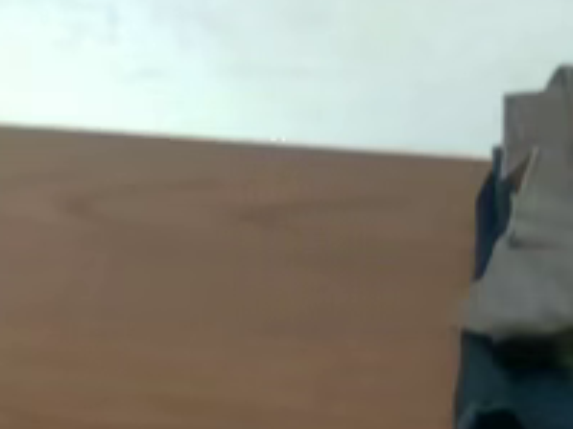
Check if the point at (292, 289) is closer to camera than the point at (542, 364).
no

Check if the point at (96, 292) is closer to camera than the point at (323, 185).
yes

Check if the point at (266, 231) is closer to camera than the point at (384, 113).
yes

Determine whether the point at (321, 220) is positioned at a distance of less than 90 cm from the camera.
yes

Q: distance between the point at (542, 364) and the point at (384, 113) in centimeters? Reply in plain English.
That's roughly 30.1 cm.

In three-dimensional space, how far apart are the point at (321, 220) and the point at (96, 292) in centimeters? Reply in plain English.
I'd say 13.5 cm.

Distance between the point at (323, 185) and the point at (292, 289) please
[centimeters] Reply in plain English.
Around 12.3 cm, point to point.

